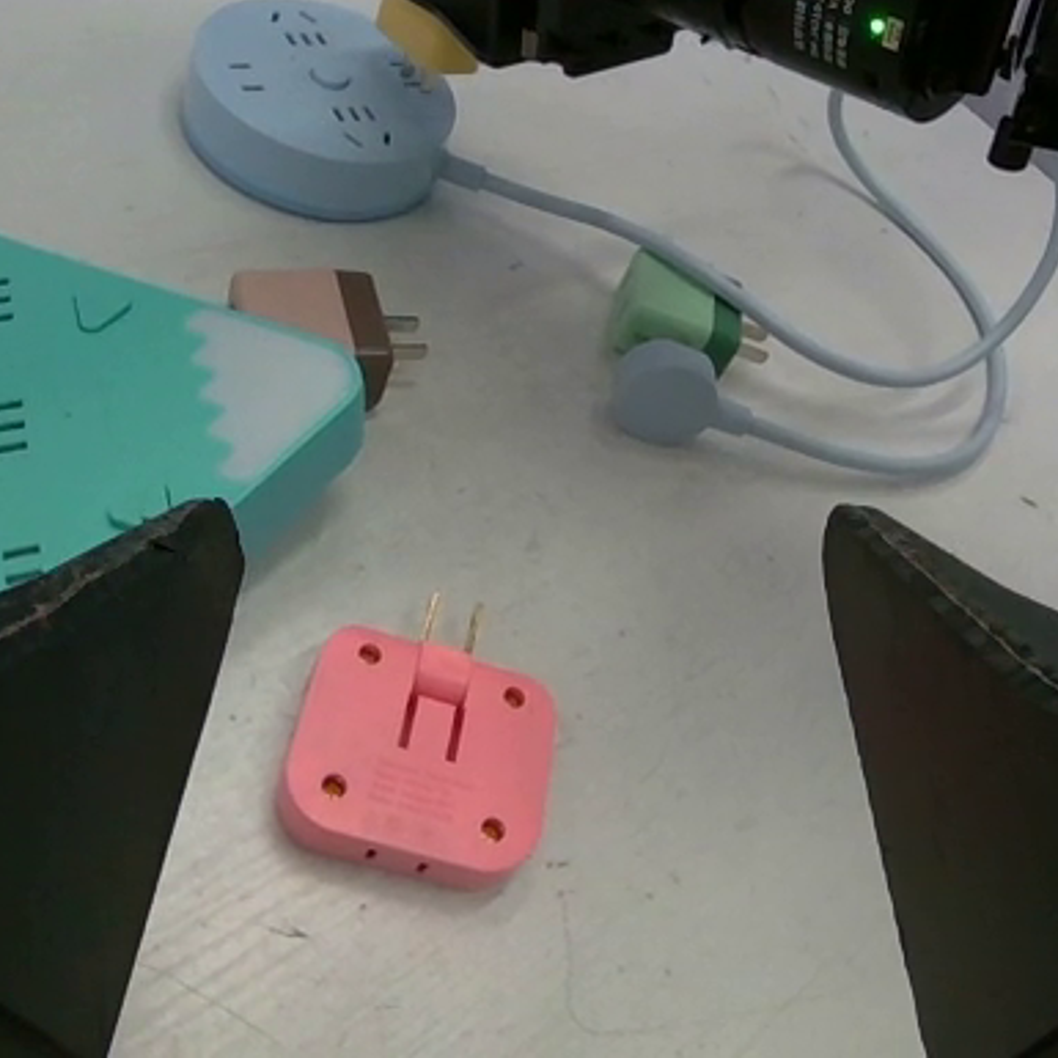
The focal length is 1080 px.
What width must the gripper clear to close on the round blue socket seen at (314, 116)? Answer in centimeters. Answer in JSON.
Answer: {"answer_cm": 9.3}
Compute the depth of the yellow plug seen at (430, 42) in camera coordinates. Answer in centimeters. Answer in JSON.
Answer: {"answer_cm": 38.7}
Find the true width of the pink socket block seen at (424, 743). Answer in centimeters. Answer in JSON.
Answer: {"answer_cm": 6.3}
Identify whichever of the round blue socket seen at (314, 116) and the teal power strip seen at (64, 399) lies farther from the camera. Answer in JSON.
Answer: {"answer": "round blue socket"}
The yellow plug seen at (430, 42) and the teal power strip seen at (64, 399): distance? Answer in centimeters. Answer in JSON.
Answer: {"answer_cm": 19.3}
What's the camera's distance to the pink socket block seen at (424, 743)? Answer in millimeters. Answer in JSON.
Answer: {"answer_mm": 267}
